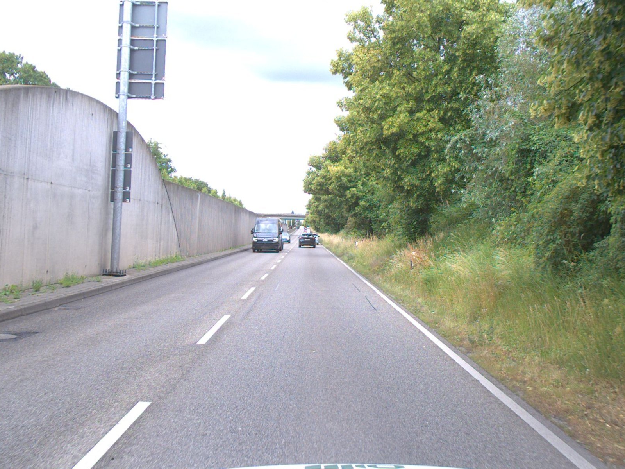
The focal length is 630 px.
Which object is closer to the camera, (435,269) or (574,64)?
(574,64)

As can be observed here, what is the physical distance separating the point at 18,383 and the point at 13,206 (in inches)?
287

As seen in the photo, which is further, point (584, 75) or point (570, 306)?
point (570, 306)

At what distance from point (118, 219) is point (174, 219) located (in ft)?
29.8

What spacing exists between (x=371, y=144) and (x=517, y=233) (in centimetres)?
840

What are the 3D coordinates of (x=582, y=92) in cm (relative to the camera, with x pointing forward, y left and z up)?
(526, -227, 114)

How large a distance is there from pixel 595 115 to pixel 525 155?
9.43 m

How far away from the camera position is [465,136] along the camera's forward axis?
18171 mm

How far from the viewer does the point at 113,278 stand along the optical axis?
17.6 metres

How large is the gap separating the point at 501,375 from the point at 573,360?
0.99 meters

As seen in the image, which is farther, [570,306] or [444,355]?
[570,306]

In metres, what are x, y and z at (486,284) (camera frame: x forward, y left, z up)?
(11.14, -3.09, -0.85)

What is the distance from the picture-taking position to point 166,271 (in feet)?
72.7

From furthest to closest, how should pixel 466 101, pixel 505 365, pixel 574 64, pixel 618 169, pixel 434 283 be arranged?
pixel 466 101 → pixel 434 283 → pixel 505 365 → pixel 618 169 → pixel 574 64

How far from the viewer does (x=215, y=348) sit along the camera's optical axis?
8455 millimetres

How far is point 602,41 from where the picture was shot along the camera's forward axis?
4.90 meters

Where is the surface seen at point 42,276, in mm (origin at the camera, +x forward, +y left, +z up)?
(14183, 6022, -901)

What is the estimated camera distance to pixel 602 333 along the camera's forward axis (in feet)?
24.4

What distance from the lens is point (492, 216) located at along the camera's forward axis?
56.9ft

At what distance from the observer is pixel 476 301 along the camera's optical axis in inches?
446

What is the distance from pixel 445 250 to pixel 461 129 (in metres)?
5.14

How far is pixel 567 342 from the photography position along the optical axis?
7840mm

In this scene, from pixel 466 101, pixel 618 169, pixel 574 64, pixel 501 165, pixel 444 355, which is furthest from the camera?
pixel 466 101
